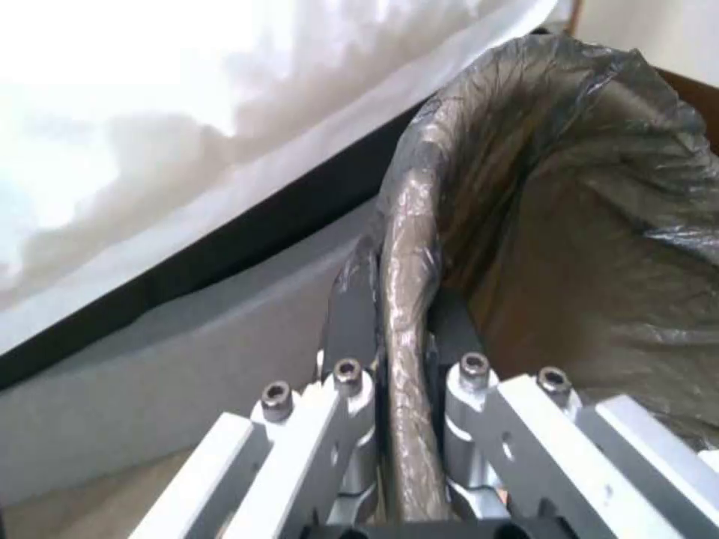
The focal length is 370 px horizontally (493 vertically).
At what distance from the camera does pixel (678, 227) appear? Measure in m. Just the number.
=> 0.188
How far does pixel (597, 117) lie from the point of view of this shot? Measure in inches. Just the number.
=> 6.5
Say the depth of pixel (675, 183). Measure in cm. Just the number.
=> 17.7
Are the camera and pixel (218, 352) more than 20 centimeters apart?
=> yes
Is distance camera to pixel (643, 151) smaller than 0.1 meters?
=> no
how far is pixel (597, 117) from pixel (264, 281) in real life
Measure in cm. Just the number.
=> 32.6
